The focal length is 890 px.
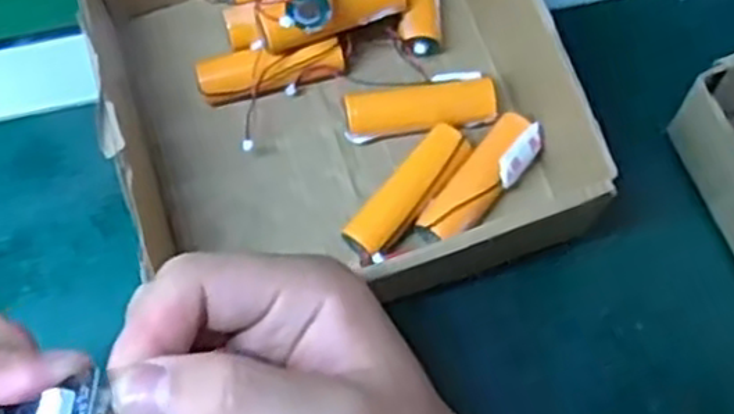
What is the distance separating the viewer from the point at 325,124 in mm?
437

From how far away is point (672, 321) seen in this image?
410mm

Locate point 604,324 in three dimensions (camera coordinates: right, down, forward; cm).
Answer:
(10.6, 5.2, 40.6)

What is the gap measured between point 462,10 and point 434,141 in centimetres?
9.0

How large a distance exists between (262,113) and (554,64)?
14.4cm

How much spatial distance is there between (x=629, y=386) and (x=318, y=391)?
20.7 cm

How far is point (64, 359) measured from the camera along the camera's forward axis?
24.8 cm

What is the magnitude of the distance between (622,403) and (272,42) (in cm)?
22.8

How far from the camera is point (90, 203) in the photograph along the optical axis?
16.80 inches

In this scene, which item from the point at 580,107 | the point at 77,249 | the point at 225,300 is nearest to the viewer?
the point at 225,300

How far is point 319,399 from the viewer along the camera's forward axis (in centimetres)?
24.0

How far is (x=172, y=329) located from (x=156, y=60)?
223mm

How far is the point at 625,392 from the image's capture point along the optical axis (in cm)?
40.0

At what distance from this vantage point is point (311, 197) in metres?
0.427

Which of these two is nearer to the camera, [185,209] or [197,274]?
[197,274]

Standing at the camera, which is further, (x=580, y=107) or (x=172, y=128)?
(x=172, y=128)

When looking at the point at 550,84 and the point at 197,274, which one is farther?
the point at 550,84

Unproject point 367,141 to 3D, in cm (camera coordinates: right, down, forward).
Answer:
(0.0, -3.2, 43.0)

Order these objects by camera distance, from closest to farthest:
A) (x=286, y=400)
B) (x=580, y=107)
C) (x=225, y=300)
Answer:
(x=286, y=400) < (x=225, y=300) < (x=580, y=107)

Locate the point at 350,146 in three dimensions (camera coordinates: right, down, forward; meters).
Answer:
(-0.008, -0.029, 0.433)

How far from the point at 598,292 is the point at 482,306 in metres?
0.053

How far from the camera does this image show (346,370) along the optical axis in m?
0.262

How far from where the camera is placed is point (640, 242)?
420mm
